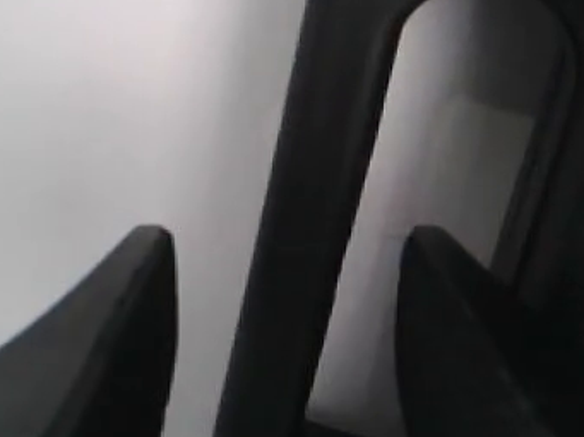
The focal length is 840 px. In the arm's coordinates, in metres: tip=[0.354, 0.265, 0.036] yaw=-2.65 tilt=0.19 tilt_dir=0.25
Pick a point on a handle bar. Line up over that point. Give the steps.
Handle bar: at (312, 149)
Where the gripper would land: (299, 288)
Offset right in the image ≈ 0.001 m
Offset up in the image ≈ 0.022 m
Image right, in the arm's axes = (cos(yaw), sin(yaw)) = (cos(-2.65), sin(-2.65)) = (-0.882, -0.472)
Image up, in the arm's axes = (-sin(yaw), cos(yaw)) = (0.472, -0.882)
Move = offset right × image right + offset up × image up = 0.001 × (-0.882, -0.472) + 0.022 × (0.472, -0.882) = (0.010, -0.020) m
New position = tip + move = (0.354, 0.265) + (0.010, -0.020) = (0.364, 0.245) m
Distance to move = √(0.010² + (-0.020)²) = 0.022 m
Already lined up (within 0.02 m)? 0.022 ≥ 0.02, so no
